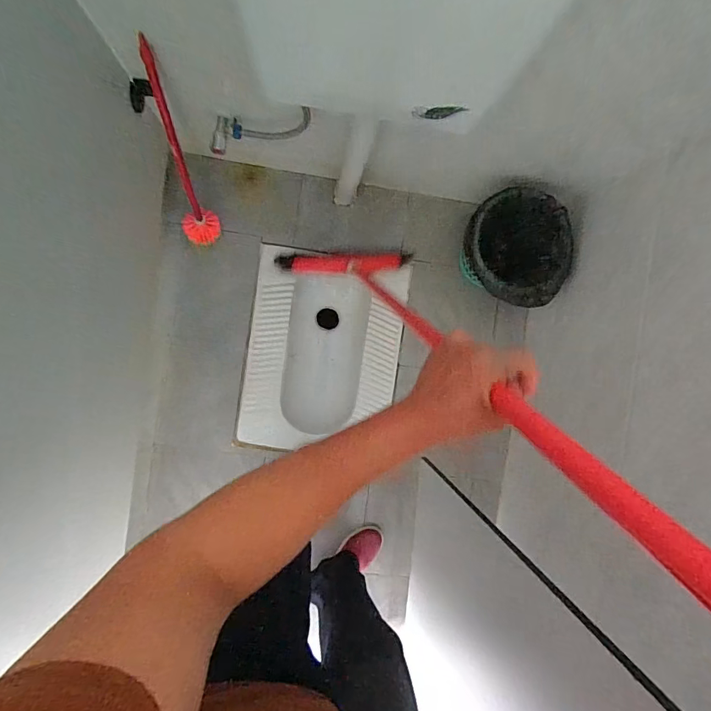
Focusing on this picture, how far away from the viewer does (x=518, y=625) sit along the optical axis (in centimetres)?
101.1

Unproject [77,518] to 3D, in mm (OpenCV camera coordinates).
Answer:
(-663, 389, 1018)

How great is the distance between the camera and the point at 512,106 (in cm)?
101.5

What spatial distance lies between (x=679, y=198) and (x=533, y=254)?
320 millimetres

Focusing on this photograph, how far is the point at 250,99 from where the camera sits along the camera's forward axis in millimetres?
981

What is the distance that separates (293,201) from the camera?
1.187 meters

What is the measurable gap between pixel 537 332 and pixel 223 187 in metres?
0.961

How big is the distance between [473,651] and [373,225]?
115.0cm

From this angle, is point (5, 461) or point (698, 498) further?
point (5, 461)

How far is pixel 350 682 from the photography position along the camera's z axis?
563 mm

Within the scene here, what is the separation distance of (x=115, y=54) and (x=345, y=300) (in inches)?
33.24

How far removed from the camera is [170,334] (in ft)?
3.910

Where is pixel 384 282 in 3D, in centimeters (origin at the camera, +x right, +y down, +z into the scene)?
(8.7, -21.6, 126.8)

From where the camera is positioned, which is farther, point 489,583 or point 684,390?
point 489,583

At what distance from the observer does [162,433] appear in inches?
47.77

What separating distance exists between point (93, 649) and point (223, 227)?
1.119 metres

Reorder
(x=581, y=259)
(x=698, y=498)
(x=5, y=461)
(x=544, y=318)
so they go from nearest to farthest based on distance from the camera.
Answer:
1. (x=698, y=498)
2. (x=5, y=461)
3. (x=581, y=259)
4. (x=544, y=318)

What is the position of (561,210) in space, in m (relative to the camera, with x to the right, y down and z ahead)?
(0.508, -0.359, 1.052)

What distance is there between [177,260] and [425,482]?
92.7 centimetres

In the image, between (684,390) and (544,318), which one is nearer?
(684,390)

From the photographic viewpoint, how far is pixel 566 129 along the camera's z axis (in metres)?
0.963

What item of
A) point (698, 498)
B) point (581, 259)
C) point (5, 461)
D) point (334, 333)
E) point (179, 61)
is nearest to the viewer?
point (698, 498)

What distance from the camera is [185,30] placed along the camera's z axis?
86.1 centimetres
